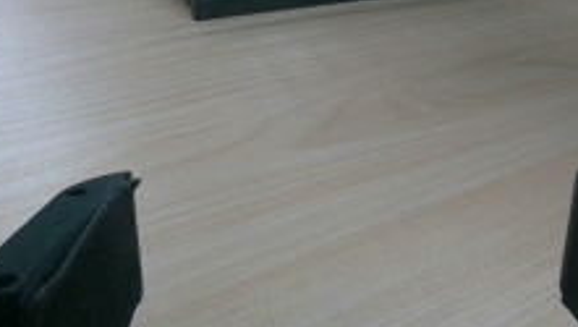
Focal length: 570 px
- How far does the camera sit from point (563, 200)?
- Somewhere near 8.9 in.
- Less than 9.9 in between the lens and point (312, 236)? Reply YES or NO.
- YES.
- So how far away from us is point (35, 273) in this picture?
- 2.7 in.
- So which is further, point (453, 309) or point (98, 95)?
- Point (98, 95) lies farther out.
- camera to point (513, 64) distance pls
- 12.8 in.
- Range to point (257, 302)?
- Approximately 6.8 in.
